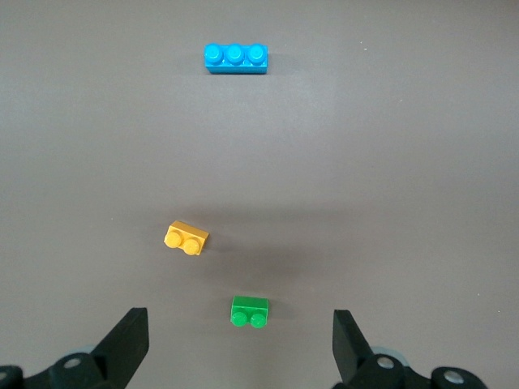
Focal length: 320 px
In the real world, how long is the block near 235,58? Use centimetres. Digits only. 9.2
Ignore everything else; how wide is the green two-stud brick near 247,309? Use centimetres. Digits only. 6.4
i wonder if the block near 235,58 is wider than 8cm No.
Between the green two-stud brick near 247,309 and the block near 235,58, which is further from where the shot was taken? green two-stud brick
